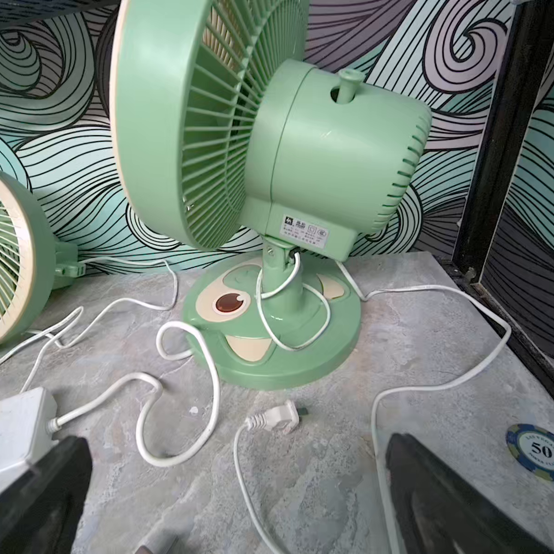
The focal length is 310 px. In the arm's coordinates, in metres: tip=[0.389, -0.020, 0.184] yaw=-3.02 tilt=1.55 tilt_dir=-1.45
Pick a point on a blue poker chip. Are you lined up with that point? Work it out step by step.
Blue poker chip: at (541, 451)
Spot straight below the gripper: below the image
Offset right in the image ≈ 0.220 m
Offset up in the image ≈ 0.094 m
Image right, in the arm's axes = (cos(yaw), sin(yaw)) = (cos(-3.02), sin(-3.02)) = (-0.993, -0.121)
Image up, in the arm's axes = (-sin(yaw), cos(yaw)) = (0.121, -0.993)
Move = offset right × image right + offset up × image up = 0.220 × (-0.993, -0.121) + 0.094 × (0.121, -0.993) = (-0.207, -0.120) m
New position = tip + move = (0.389, -0.020) + (-0.207, -0.120) = (0.182, -0.140) m
Distance to move = √((-0.207)² + (-0.120)²) = 0.239 m
Lined up (within 0.02 m)? 0.239 ≥ 0.02, so no
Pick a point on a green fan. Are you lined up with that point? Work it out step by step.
Green fan: at (308, 143)
Spot straight below the gripper: below the image
Offset right in the image ≈ 0.059 m
Offset up in the image ≈ 0.171 m
Image right, in the arm's axes = (cos(yaw), sin(yaw)) = (cos(-3.02), sin(-3.02)) = (-0.993, -0.121)
Image up, in the arm's axes = (-sin(yaw), cos(yaw)) = (0.121, -0.993)
Move = offset right × image right + offset up × image up = 0.059 × (-0.993, -0.121) + 0.171 × (0.121, -0.993) = (-0.038, -0.177) m
New position = tip + move = (0.389, -0.020) + (-0.038, -0.177) = (0.351, -0.197) m
Distance to move = √((-0.038)² + (-0.177)²) = 0.181 m
Lined up (within 0.02 m)? 0.181 ≥ 0.02, so no
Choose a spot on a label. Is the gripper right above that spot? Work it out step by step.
Label: at (305, 224)
Spot straight below the gripper: below the image
Offset right in the image ≈ 0.061 m
Offset up in the image ≈ 0.198 m
Image right, in the arm's axes = (cos(yaw), sin(yaw)) = (cos(-3.02), sin(-3.02)) = (-0.993, -0.121)
Image up, in the arm's axes = (-sin(yaw), cos(yaw)) = (0.121, -0.993)
Move = offset right × image right + offset up × image up = 0.061 × (-0.993, -0.121) + 0.198 × (0.121, -0.993) = (-0.037, -0.204) m
New position = tip + move = (0.389, -0.020) + (-0.037, -0.204) = (0.352, -0.224) m
Distance to move = √((-0.037)² + (-0.204)²) = 0.207 m
Lined up (within 0.02 m)? 0.207 ≥ 0.02, so no
